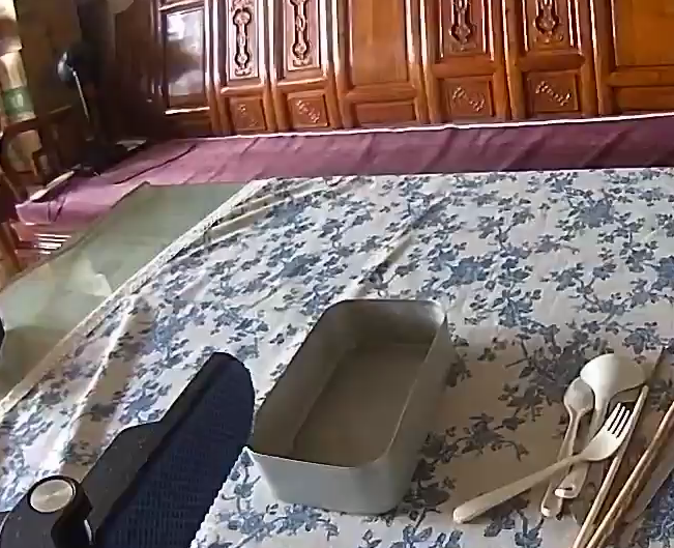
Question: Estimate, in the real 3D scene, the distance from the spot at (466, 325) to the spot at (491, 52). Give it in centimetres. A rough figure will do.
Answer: 108 centimetres.

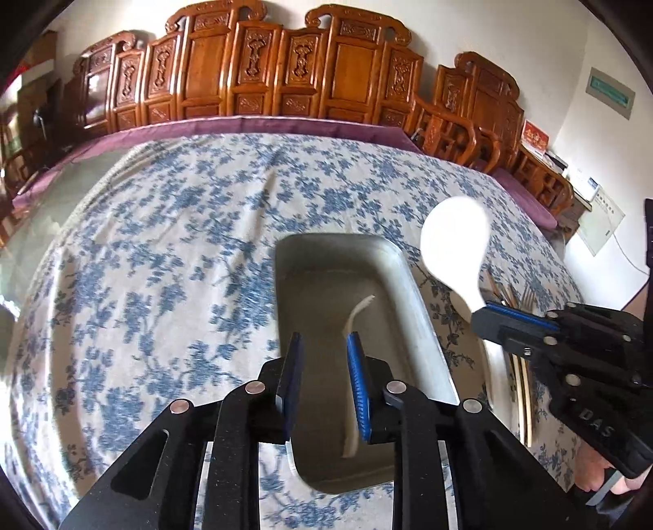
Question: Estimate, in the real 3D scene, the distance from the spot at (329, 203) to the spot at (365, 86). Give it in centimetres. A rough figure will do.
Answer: 101 centimetres.

